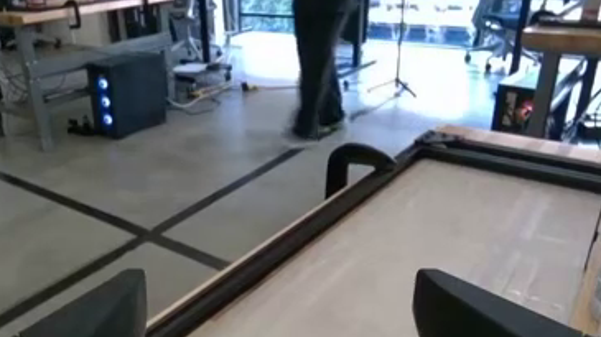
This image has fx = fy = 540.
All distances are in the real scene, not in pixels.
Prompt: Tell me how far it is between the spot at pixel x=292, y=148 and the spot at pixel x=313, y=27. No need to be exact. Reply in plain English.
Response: Straight-line distance, the spot at pixel x=292, y=148 to the spot at pixel x=313, y=27: 65 centimeters.

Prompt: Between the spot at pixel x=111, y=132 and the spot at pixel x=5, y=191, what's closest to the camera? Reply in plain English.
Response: From the camera's viewpoint, the closer of the spot at pixel x=111, y=132 and the spot at pixel x=5, y=191 is the spot at pixel x=5, y=191.

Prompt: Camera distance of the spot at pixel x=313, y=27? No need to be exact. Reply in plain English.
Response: The distance from the camera to the spot at pixel x=313, y=27 comes out to 283 centimeters.

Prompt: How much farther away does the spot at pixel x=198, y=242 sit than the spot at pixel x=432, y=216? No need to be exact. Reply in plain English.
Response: Relative to the camera, the spot at pixel x=198, y=242 is deeper than the spot at pixel x=432, y=216 by 133 centimeters.

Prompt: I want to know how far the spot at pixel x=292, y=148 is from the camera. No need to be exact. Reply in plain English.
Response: From the lens, the spot at pixel x=292, y=148 is about 300 centimeters away.

